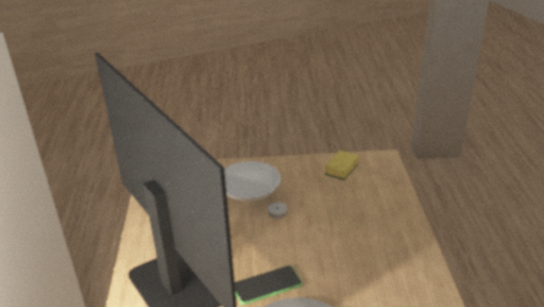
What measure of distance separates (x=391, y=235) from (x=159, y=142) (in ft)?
2.156

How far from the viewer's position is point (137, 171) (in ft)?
4.304

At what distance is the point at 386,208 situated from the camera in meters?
1.568

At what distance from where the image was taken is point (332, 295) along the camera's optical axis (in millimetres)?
1308

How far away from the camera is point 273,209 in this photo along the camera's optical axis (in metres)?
1.553

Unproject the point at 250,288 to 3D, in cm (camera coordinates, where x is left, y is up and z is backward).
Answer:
(4.8, -30.0, -132.4)

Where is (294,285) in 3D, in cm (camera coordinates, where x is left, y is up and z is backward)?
(-5.1, -29.5, -132.6)

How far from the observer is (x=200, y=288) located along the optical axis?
4.354ft

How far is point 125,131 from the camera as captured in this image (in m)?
1.288

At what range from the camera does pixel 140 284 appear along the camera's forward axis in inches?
52.88

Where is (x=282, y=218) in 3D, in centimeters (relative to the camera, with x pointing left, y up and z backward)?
(-2.7, -16.8, -154.5)

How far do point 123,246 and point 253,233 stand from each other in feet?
1.045

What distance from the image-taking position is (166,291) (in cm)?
132.1

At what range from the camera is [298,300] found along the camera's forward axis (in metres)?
1.278
